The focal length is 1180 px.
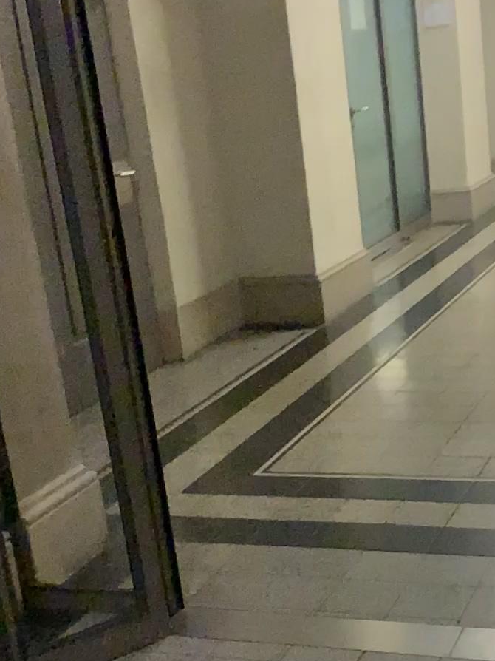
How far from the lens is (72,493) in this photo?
12.0 feet

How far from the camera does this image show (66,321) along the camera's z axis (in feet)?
12.0

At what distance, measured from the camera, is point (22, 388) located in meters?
3.57

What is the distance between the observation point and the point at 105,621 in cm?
323

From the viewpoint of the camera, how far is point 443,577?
129 inches

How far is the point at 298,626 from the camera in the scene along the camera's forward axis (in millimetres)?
3104

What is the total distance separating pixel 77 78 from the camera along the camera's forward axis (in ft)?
9.38

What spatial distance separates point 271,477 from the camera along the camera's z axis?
4.22 m

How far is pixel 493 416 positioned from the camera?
452 cm
